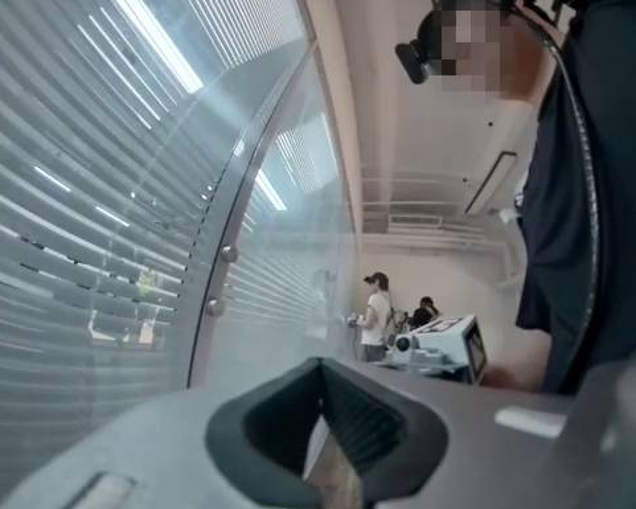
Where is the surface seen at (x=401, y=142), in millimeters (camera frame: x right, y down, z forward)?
(1268, -1707, 2709)

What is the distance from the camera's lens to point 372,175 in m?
3.419

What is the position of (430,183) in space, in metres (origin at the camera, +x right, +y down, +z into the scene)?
(2.002, -1.278, 3.223)

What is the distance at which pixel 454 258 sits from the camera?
11.348 ft

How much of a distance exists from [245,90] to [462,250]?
4.314 m

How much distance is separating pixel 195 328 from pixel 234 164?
350mm

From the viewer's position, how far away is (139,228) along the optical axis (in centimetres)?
21.7

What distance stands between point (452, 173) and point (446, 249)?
142.7 cm

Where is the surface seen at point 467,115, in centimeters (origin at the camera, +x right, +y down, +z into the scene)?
(200.4, -186.2, 202.4)

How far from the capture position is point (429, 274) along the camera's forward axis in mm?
3444

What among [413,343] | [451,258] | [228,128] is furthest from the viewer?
[451,258]

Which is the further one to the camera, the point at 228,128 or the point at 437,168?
the point at 437,168

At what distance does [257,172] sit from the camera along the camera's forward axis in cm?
49.1

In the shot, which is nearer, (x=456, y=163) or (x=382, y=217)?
(x=456, y=163)

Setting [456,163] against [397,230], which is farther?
[397,230]

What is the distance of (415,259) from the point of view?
11.819 ft

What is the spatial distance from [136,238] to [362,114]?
310.8 cm

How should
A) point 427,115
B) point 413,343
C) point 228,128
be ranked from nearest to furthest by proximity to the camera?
point 413,343 < point 228,128 < point 427,115

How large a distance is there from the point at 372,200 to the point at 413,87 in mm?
2225

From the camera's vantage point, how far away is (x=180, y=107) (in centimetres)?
25.0

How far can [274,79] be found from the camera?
521mm

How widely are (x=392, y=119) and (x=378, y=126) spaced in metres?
0.213

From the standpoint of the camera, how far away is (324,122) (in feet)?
3.848
